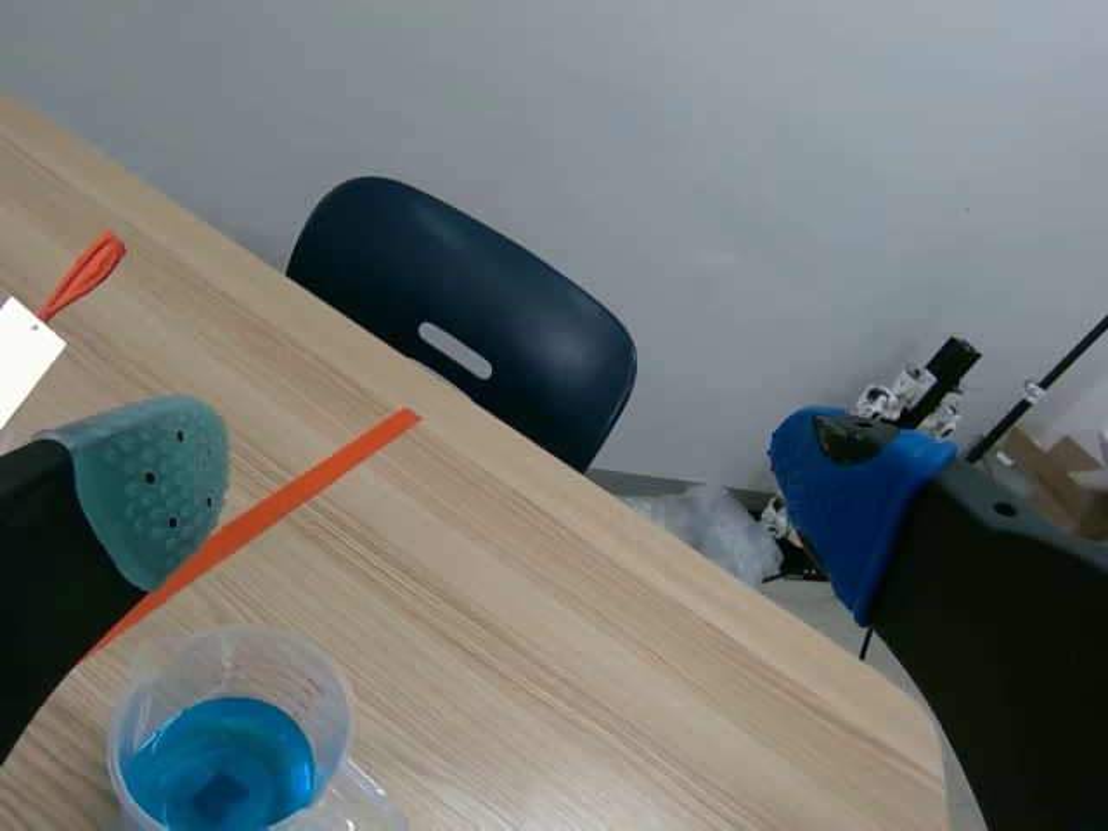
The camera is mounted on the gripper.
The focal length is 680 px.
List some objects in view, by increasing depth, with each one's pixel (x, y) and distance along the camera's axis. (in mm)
clear plastic measuring cup: [168, 724], 312 mm
white tag: [28, 347], 333 mm
orange tape strip: [239, 532], 447 mm
dark blue chair: [392, 257], 798 mm
clear plastic bag: [705, 518], 1903 mm
cardboard box: [1058, 497], 2000 mm

